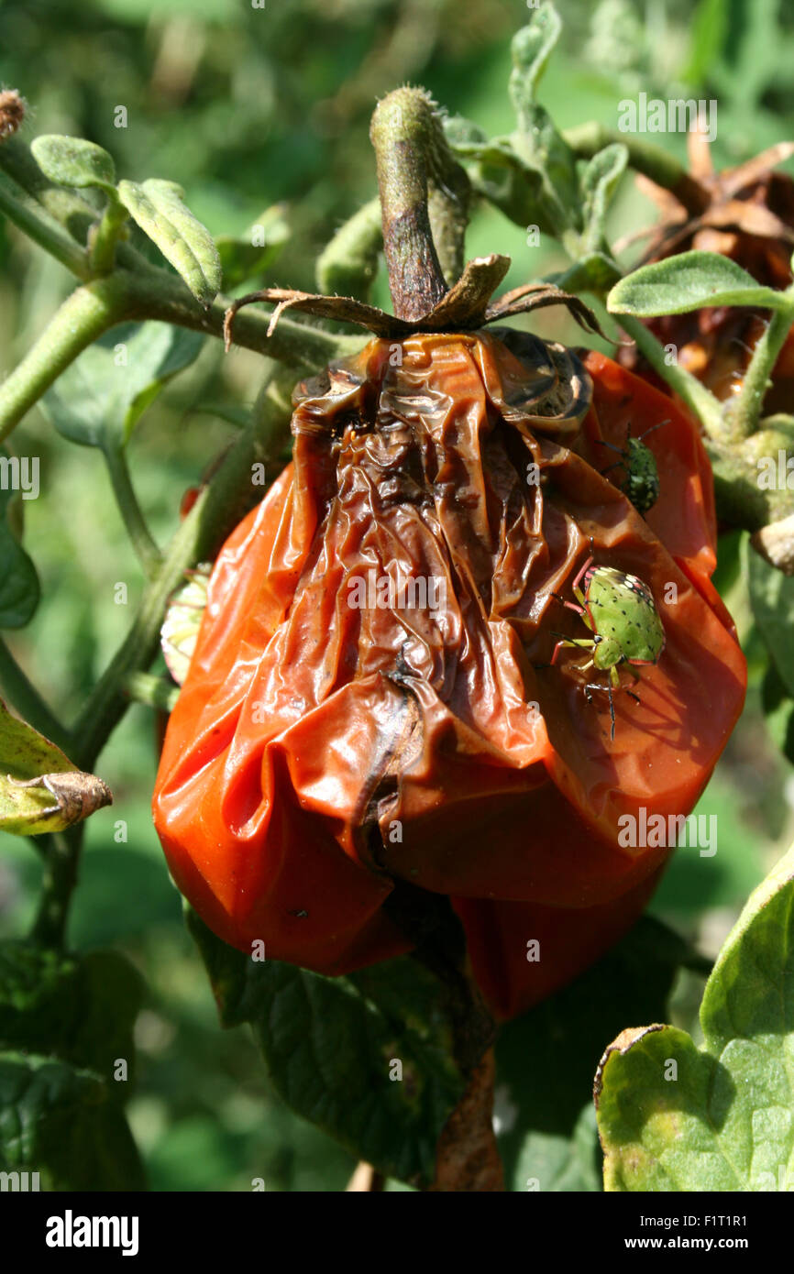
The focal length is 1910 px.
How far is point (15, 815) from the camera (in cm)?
13.9
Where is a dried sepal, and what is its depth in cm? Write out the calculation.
Location: (437, 319)
Edge pixels: (226, 313), (578, 298)
Size in the image = sqrt((578 - 226)^2 + (313 - 298)^2) = 352 px
Real size: about 2.8 cm
Depth = focal length * real size / size in the image = 1910 * 2.8 / 352 = 15.2 cm
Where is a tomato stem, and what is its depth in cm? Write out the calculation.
Location: (418, 200)
Edge pixels: (408, 88), (425, 313)
Size in the image = sqrt((425 - 408)^2 + (313 - 88)^2) = 226 px
Real size: about 1.9 cm
Depth = focal length * real size / size in the image = 1910 * 1.9 / 226 = 16.1 cm
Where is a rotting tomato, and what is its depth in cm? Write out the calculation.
Location: (450, 676)
Edge pixels: (333, 972), (557, 350)
Size in the image = sqrt((557 - 333)^2 + (972 - 350)^2) = 661 px
Real size: about 5.1 cm
Depth = focal length * real size / size in the image = 1910 * 5.1 / 661 = 14.7 cm
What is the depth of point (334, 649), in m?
0.147
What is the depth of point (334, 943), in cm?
15.4
